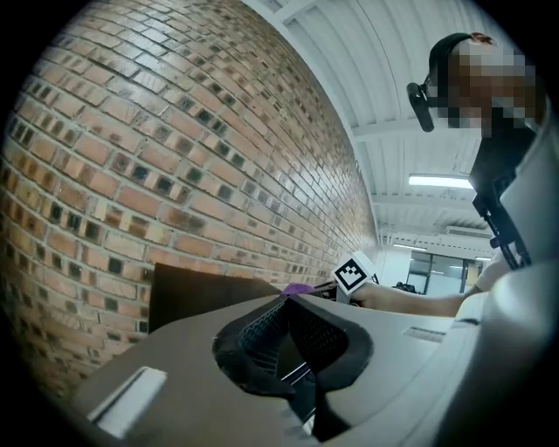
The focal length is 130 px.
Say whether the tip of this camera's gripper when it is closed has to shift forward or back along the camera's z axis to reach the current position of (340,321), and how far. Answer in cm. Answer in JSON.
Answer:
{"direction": "back", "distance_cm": 5.4}

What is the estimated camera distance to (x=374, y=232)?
3063 mm

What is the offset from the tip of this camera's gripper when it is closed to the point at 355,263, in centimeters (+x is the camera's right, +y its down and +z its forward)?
(14.6, 3.0, 14.5)

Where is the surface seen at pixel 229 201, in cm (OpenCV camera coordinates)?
(-17.8, -7.5, 40.8)

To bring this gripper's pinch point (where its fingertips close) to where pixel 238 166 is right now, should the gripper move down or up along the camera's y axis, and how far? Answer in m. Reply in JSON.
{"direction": "up", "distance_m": 0.251}

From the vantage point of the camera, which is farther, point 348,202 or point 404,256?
point 404,256

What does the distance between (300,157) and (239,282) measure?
639mm

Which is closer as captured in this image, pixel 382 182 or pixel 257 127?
pixel 257 127

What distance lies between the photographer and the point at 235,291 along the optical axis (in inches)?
12.89

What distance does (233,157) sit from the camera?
1.303ft

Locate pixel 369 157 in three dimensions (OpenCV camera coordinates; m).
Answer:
(1.396, -1.094, 1.804)

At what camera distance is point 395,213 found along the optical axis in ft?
9.540

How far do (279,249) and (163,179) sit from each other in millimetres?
507

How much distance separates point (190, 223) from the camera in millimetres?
330

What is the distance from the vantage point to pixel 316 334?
2.49 inches

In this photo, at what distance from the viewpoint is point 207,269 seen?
37.4cm

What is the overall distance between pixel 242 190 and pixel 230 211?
85 mm

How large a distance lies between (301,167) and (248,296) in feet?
2.051

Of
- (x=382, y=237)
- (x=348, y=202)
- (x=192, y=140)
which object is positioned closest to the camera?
(x=192, y=140)

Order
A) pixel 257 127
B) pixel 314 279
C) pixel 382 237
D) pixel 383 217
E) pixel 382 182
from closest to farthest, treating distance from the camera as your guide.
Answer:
pixel 257 127 < pixel 314 279 < pixel 382 182 < pixel 383 217 < pixel 382 237

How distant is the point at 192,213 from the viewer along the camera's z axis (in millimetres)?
331

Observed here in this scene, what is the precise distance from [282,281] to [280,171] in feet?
1.745

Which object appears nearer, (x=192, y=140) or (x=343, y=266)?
(x=343, y=266)

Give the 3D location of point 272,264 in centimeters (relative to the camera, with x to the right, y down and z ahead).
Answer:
(-4.9, 18.6, 58.0)

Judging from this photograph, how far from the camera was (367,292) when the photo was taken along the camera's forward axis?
236mm

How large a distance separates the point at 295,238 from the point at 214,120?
1.988ft

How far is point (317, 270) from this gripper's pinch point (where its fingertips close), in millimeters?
862
